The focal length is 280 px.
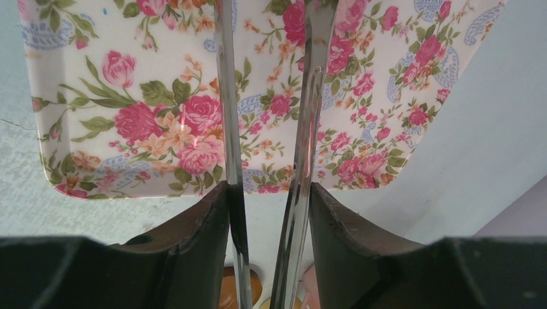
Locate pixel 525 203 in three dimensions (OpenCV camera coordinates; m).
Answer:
(0.532, 0.102, 0.585)

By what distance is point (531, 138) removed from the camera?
417 millimetres

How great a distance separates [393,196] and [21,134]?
35.6 cm

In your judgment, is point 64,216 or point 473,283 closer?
point 473,283

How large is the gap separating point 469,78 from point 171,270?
0.32m

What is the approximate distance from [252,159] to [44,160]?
0.13 meters

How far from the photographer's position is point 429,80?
25.0cm

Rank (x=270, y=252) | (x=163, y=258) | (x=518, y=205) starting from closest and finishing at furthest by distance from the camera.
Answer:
(x=163, y=258)
(x=270, y=252)
(x=518, y=205)

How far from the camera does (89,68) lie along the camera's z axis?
14.3 centimetres

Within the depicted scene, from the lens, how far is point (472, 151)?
36.6 centimetres

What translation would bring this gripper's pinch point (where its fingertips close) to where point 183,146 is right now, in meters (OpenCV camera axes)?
(-0.061, -0.024, 0.041)

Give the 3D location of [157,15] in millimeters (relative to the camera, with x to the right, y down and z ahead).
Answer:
(-61, -72, 142)

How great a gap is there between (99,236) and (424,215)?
0.42 metres

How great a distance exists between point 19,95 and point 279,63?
0.471 feet

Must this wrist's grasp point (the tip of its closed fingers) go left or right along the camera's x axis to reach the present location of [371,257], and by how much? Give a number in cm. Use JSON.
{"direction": "right", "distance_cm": 2.2}

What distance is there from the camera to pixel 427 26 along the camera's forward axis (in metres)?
0.21

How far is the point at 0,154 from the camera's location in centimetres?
15.2

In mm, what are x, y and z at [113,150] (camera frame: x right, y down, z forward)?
(-101, -3, 173)

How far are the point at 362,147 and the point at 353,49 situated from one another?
10.0 centimetres

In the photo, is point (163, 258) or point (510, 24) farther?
point (510, 24)

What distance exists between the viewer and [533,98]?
1.147 feet

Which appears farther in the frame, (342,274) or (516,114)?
(516,114)

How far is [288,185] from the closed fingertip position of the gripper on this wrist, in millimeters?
92

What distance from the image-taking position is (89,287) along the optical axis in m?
0.04

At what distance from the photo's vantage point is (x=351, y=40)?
0.635 ft

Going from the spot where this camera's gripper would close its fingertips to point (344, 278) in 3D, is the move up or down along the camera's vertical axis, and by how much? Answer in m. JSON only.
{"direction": "down", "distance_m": 0.017}

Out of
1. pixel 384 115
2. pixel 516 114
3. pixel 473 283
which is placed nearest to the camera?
pixel 473 283
